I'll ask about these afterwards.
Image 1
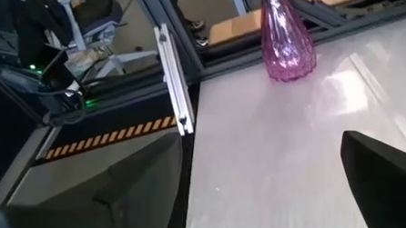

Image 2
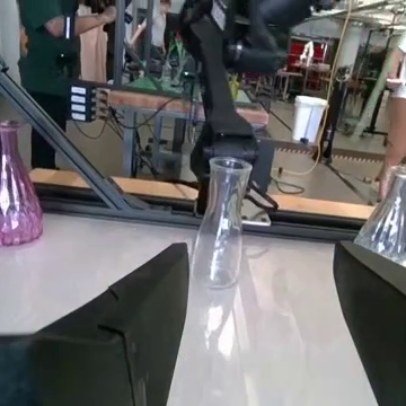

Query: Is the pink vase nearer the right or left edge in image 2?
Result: Left
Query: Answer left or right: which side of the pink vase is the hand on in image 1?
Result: Left
